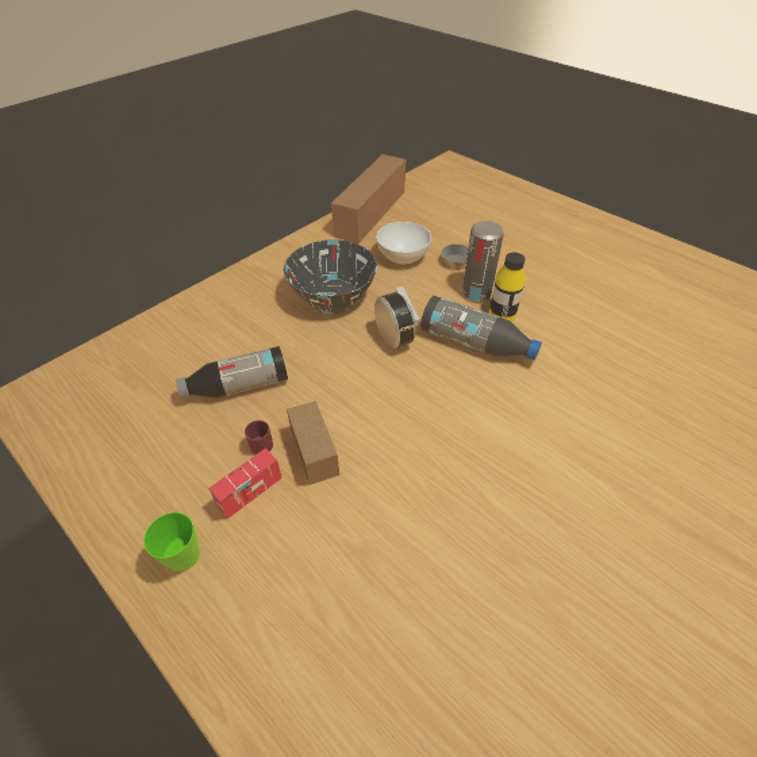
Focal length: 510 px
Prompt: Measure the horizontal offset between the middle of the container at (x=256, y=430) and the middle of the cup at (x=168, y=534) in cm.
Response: 16.9 cm

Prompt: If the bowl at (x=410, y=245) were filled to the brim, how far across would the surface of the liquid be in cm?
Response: 10.0 cm

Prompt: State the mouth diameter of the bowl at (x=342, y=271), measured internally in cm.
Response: 15.4 cm

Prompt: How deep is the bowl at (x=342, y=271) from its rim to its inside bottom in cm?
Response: 6.3 cm

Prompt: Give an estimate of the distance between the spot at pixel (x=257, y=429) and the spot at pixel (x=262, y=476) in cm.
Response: 8.6 cm

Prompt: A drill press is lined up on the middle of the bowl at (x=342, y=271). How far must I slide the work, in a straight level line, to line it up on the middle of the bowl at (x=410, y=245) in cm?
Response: 17.4 cm

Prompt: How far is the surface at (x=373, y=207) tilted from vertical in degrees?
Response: 0°

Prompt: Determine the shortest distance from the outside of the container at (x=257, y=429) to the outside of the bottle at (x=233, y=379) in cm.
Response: 7.6 cm

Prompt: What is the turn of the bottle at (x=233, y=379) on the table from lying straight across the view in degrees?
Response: 20°

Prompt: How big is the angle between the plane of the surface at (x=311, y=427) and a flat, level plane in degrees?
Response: 0°

